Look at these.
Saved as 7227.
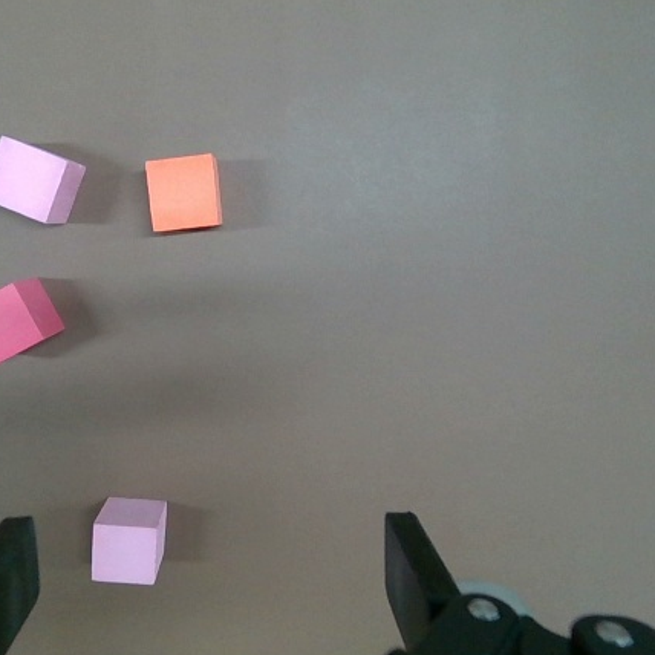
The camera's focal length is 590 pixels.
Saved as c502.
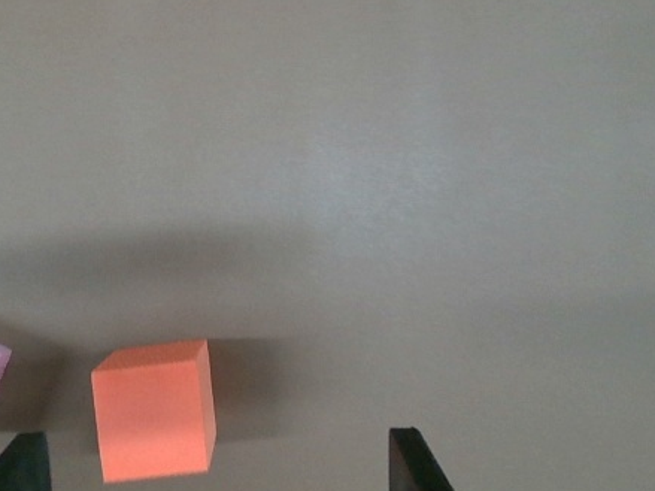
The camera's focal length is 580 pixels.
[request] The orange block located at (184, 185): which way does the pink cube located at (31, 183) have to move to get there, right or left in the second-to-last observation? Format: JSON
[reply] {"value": "right"}
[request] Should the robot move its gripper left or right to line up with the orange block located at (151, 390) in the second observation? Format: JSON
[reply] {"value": "left"}
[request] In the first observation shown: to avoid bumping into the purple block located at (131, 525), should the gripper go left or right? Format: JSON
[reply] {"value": "right"}
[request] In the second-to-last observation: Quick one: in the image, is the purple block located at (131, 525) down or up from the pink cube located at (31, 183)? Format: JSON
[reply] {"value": "down"}
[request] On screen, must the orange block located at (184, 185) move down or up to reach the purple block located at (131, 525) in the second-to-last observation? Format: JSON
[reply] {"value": "down"}
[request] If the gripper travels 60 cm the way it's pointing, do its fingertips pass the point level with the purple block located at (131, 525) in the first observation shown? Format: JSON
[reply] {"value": true}
